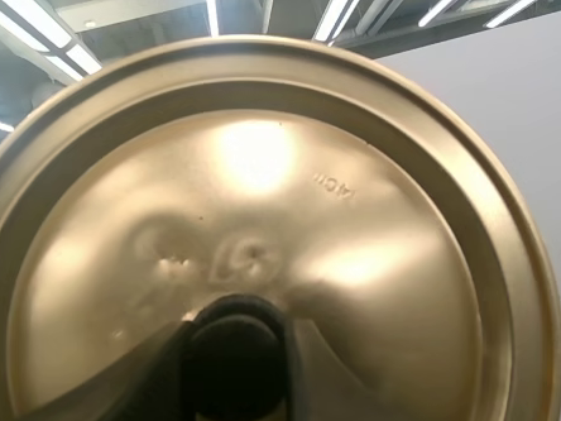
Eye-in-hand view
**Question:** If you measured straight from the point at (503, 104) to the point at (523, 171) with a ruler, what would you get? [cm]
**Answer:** Around 7 cm

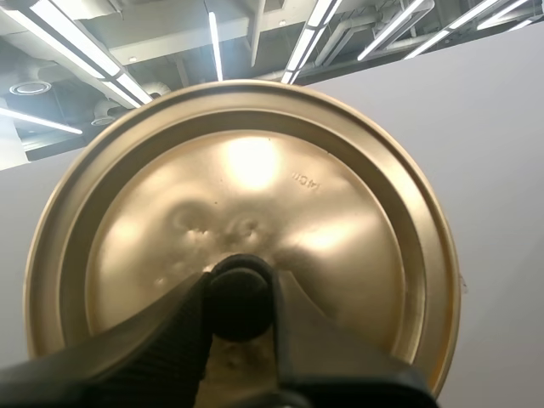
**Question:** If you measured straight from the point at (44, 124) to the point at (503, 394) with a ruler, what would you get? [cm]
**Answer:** Around 378 cm

